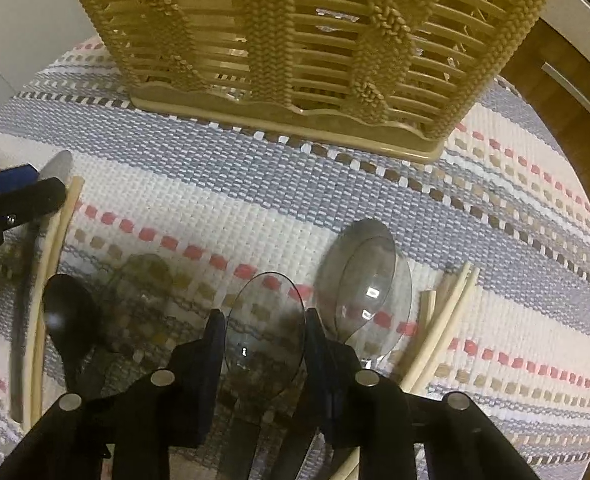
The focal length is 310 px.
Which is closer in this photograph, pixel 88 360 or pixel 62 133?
pixel 88 360

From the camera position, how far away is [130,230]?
13.7 cm

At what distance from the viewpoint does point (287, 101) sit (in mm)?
131

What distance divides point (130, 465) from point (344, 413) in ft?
0.175

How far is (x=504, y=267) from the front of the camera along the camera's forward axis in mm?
142

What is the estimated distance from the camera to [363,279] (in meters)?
0.126

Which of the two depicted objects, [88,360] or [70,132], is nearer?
[88,360]

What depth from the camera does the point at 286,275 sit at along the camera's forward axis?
0.135 meters

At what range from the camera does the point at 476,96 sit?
10.3cm

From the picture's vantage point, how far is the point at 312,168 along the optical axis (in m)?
0.150

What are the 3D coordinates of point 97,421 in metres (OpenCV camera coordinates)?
(-0.050, 0.047, 0.057)

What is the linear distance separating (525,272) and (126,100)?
0.859 ft

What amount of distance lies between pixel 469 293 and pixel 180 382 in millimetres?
125

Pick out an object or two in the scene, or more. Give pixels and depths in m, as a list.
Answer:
- black spoon (68, 311): 0.109 m

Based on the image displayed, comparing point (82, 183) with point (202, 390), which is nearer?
point (202, 390)

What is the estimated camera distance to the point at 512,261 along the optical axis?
143 millimetres

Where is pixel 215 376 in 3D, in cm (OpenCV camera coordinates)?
(-2.3, 4.1, 8.5)

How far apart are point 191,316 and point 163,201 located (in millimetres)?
58
